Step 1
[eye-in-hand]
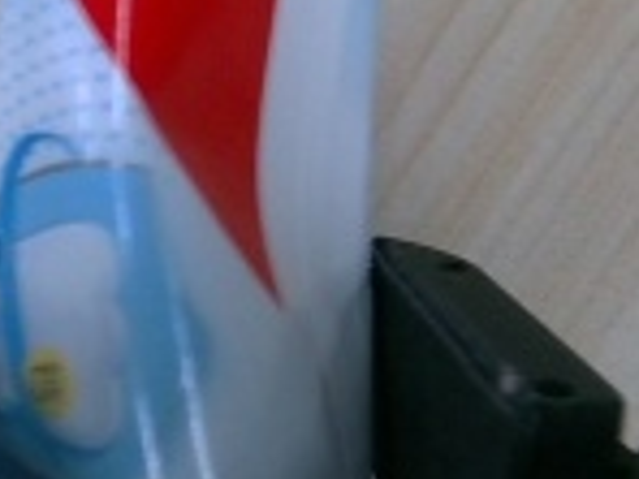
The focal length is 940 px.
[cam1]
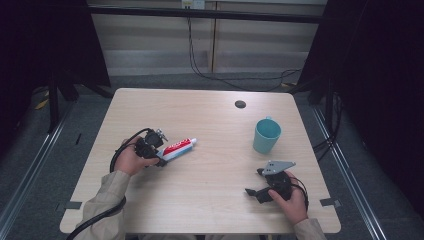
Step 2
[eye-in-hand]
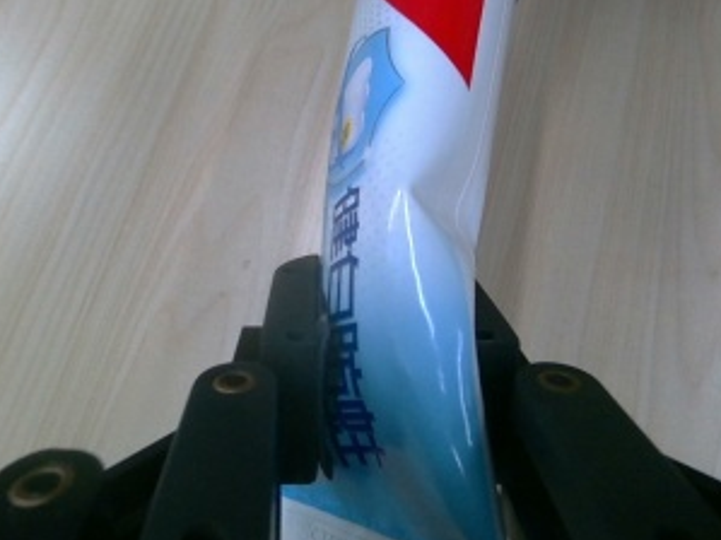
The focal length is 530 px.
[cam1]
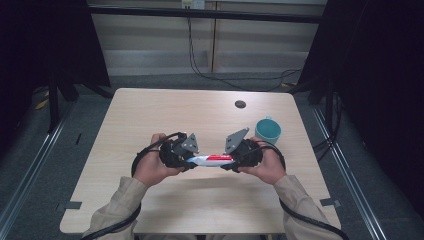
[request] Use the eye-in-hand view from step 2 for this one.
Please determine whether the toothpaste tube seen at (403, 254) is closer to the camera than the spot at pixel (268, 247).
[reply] Yes.
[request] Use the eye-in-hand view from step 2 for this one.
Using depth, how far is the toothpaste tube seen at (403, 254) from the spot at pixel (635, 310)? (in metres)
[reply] 0.143
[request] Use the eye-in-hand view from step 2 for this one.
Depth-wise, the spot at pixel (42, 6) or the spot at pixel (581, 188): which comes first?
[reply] spot at pixel (581, 188)
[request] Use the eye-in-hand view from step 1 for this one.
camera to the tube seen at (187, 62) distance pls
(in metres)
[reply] 0.072
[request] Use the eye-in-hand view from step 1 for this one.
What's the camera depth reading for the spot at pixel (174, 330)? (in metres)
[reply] 0.071
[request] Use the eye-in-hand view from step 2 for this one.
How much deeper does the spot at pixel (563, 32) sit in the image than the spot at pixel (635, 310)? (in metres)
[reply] 0.030
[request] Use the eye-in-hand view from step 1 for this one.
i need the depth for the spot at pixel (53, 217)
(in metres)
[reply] 0.070
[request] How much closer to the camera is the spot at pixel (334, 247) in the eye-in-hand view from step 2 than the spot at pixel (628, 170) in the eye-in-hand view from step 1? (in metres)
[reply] 0.041
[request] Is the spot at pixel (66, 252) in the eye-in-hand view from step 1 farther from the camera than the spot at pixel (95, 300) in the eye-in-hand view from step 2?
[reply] No.
